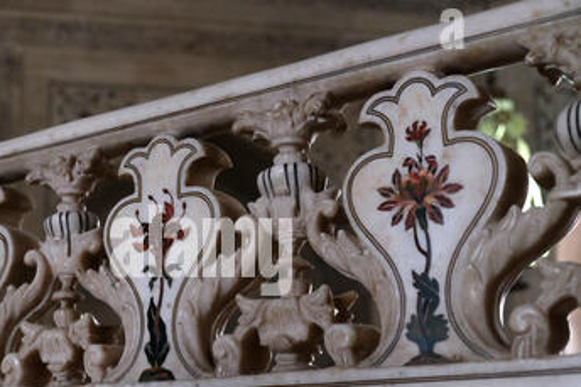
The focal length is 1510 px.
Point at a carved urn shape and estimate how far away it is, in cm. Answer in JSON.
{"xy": [429, 208], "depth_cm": 207.2}
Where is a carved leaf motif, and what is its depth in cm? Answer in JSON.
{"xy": [358, 271], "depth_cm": 211.8}
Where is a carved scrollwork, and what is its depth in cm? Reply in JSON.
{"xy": [299, 210], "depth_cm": 219.1}
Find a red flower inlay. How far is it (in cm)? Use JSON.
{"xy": [419, 186], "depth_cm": 208.8}
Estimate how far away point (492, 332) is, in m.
1.987
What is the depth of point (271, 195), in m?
2.227
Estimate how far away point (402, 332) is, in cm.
204.9
